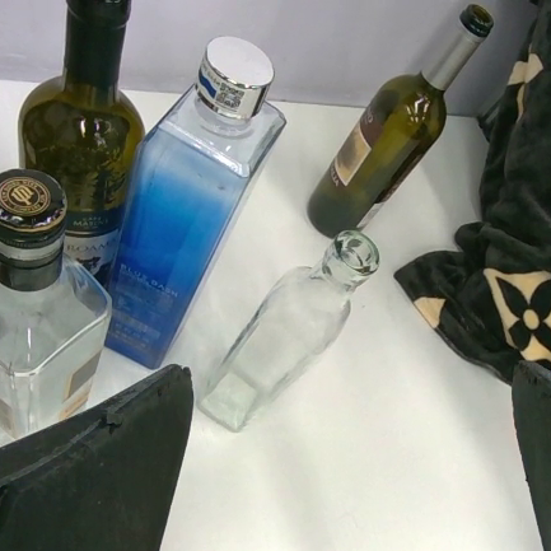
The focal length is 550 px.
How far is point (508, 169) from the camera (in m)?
0.71
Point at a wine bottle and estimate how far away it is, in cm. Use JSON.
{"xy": [391, 139], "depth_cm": 52.7}
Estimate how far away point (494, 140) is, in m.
0.77
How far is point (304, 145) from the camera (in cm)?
71.0
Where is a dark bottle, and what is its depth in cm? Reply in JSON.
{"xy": [80, 124], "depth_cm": 32.5}
